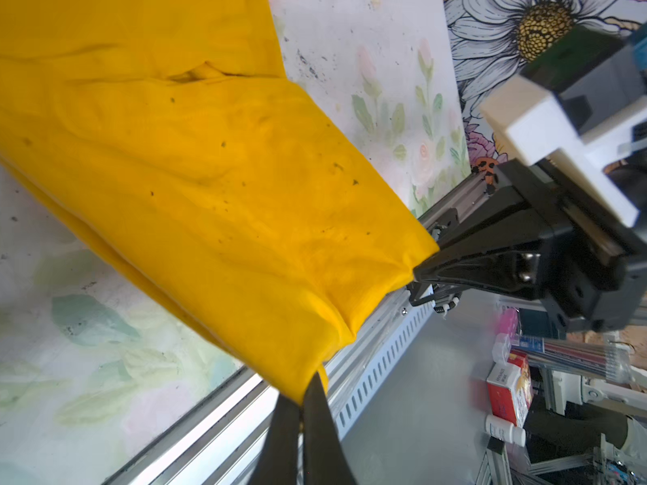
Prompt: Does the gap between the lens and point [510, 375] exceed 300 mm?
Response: yep

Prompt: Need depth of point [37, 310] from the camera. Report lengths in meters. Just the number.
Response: 0.133

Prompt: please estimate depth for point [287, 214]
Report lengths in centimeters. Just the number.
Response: 20.2

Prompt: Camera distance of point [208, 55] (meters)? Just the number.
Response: 0.188

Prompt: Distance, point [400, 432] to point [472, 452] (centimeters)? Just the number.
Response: 28.6

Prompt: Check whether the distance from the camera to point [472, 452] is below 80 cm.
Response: yep

